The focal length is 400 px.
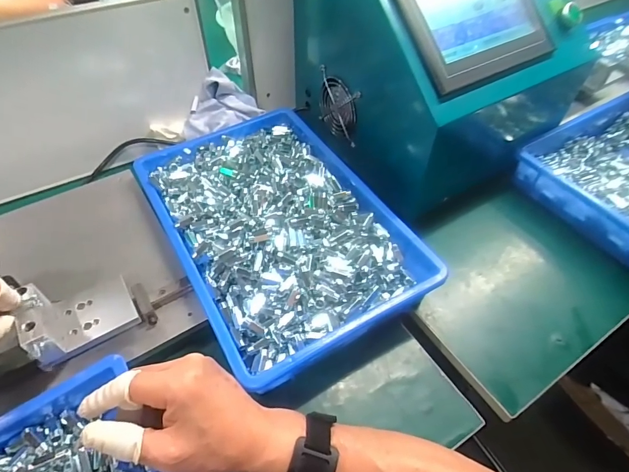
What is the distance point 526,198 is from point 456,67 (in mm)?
242

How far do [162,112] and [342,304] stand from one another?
417 millimetres

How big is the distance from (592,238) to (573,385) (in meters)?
0.330

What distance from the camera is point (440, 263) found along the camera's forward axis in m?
0.428

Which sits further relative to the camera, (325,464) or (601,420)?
(601,420)

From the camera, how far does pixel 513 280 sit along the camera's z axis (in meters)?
0.487

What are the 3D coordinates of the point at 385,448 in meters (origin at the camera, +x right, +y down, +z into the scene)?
(0.057, 0.172, 0.322)

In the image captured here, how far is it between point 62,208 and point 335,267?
388 mm

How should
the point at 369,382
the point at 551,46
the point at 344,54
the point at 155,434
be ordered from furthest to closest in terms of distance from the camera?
the point at 344,54 → the point at 551,46 → the point at 369,382 → the point at 155,434

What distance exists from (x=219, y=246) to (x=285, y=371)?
16.5 centimetres

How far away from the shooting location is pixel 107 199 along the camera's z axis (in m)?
0.544

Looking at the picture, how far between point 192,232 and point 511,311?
386 millimetres

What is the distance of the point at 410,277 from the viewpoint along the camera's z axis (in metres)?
0.468

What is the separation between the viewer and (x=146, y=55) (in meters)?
0.546

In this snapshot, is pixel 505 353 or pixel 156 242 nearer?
pixel 505 353

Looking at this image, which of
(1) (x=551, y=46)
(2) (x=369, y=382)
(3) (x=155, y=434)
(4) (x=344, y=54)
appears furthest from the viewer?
(4) (x=344, y=54)

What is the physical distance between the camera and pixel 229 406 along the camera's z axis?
0.995 ft

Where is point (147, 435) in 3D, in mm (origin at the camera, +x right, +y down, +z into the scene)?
(-120, 143, 285)

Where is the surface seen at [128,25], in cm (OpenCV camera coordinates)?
(-23.8, -27.0, 50.9)

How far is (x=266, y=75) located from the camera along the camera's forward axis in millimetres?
642

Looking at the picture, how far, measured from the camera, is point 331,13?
66.3 centimetres

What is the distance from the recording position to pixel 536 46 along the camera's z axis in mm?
483

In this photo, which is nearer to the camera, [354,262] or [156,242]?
[354,262]
